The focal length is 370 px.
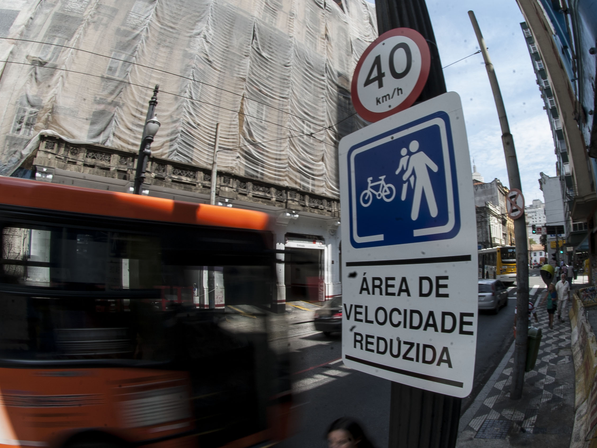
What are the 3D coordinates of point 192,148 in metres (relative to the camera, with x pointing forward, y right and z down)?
(16.98, -4.76, -3.42)

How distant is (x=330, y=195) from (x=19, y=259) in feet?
63.9

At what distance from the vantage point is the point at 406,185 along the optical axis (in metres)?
1.41

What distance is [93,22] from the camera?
16138 millimetres

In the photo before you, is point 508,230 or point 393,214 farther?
point 508,230

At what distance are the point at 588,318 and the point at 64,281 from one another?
13476mm

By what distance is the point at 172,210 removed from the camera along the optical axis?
13.1ft

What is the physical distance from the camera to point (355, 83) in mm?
1944

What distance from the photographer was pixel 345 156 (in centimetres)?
177

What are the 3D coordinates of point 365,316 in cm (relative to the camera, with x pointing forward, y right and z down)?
(152, 28, 38)

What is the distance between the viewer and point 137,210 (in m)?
3.79

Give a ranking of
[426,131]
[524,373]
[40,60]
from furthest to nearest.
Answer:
1. [40,60]
2. [524,373]
3. [426,131]

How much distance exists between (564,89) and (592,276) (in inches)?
417

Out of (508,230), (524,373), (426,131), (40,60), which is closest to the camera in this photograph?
(426,131)

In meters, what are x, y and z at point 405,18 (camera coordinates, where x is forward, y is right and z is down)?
(1.83, 0.54, -1.02)

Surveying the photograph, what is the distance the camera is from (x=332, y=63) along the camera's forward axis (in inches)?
915

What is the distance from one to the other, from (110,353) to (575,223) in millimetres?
41453

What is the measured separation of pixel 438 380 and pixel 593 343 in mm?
5781

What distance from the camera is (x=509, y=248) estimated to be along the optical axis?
96.5 ft

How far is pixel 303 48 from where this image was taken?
2166cm

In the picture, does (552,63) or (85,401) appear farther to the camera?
(552,63)

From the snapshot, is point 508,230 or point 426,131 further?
point 508,230

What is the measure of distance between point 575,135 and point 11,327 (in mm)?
22091
